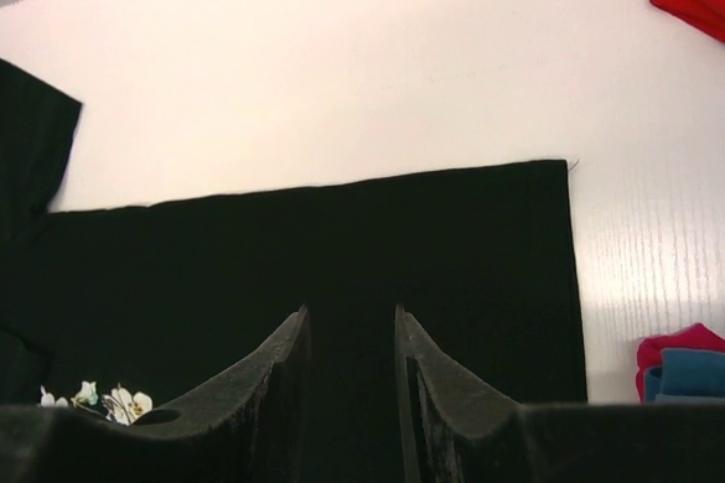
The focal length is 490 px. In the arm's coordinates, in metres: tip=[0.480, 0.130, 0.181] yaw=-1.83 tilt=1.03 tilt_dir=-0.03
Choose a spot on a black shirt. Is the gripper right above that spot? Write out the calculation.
Black shirt: pixel (343, 245)
Where the gripper would land: (454, 319)
Offset right in the image ≈ -0.071 m
Offset up in the image ≈ 0.049 m
Image right, in the arm's axes = (cos(yaw), sin(yaw)) = (cos(-1.83), sin(-1.83)) = (-0.256, -0.967)
Image up, in the arm's axes = (-sin(yaw), cos(yaw)) = (0.967, -0.256)
Move = offset right × image right + offset up × image up = -0.071 × (-0.256, -0.967) + 0.049 × (0.967, -0.256) = (0.066, 0.056) m
Goal = tip + move = (0.480, 0.130) + (0.066, 0.056) = (0.546, 0.186) m
Distance to move = √(0.066² + 0.056²) = 0.087 m
Lined up (within 0.02 m)? 0.087 ≥ 0.02, so no
